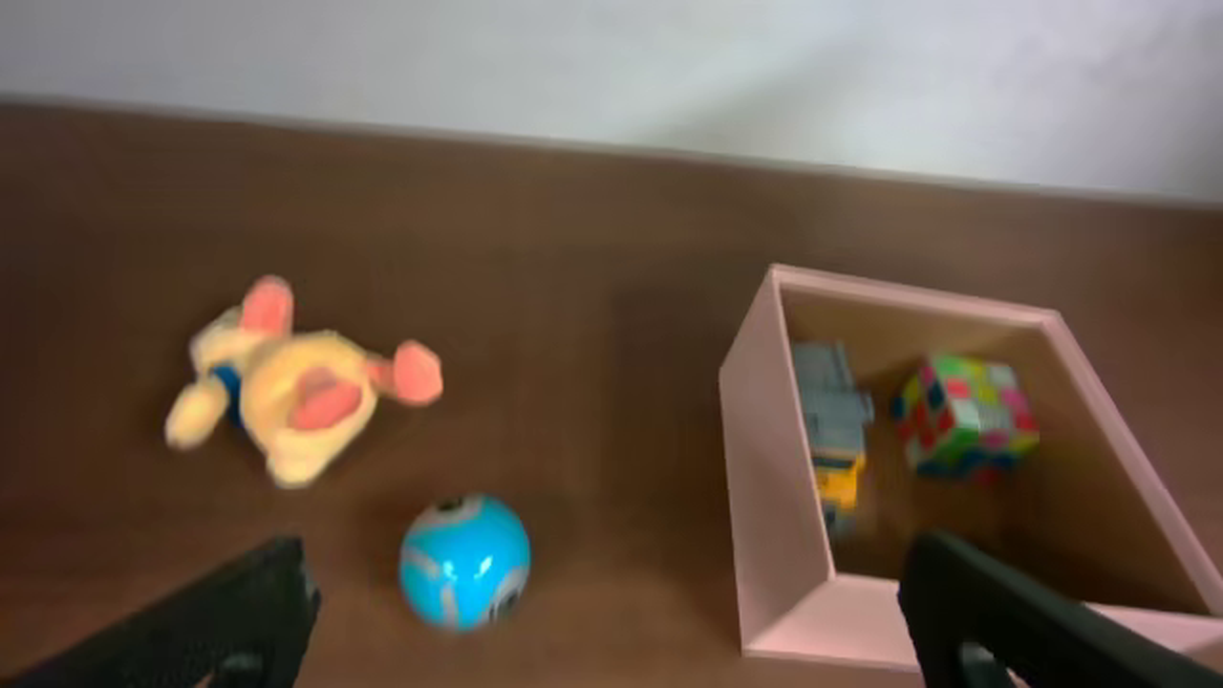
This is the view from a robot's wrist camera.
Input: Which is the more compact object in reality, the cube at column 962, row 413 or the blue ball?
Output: The blue ball.
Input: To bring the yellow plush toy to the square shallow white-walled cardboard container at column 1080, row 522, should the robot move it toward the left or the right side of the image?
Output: Right.
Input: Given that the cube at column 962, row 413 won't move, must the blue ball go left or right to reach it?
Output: Right.
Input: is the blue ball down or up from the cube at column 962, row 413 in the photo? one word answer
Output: Down.
